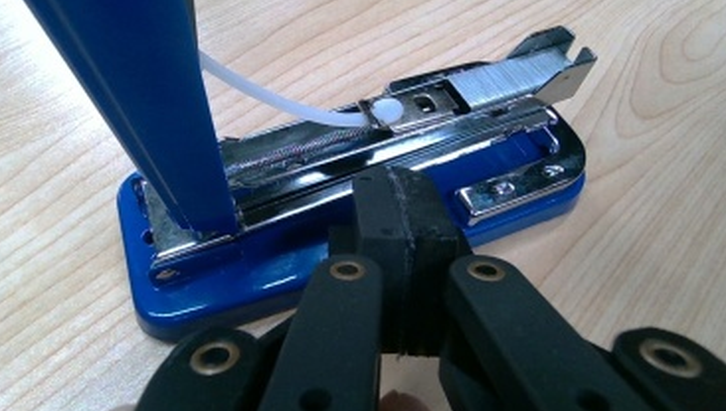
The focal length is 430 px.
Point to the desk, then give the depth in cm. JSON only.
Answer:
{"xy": [46, 139], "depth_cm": 13.1}

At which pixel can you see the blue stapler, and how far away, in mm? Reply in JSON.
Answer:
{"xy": [281, 263], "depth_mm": 105}

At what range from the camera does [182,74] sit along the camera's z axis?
6.1cm

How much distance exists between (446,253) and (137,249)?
78mm

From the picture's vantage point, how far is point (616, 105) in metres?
0.166

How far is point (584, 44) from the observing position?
0.614 ft

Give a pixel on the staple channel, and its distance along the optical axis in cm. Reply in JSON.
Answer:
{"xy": [491, 83], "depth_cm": 11.3}

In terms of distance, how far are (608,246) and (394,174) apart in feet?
0.270

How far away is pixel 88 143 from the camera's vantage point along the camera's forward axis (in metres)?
0.132

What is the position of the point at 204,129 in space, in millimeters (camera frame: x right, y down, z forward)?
(-27, -13, 71)

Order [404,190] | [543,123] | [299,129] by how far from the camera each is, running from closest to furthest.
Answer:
[404,190]
[299,129]
[543,123]

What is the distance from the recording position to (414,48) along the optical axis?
175mm

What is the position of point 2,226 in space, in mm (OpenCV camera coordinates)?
(-100, 6, 113)

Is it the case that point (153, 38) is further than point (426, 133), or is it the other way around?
point (426, 133)

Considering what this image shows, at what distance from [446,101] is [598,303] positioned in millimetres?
68

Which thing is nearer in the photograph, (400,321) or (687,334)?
(400,321)

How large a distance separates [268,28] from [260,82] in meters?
0.033

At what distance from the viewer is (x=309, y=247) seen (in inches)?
4.19

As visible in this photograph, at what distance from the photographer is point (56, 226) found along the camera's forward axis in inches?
4.53

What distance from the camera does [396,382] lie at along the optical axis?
0.099 meters
